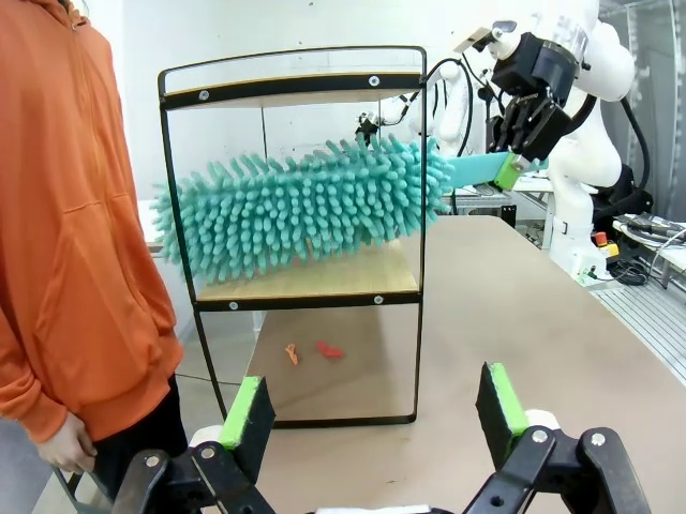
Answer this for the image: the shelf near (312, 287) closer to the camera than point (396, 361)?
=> yes
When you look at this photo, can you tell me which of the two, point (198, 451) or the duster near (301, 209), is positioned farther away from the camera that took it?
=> the duster near (301, 209)
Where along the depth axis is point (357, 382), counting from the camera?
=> roughly 46.3cm
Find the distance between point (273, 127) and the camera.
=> roughly 322.9cm
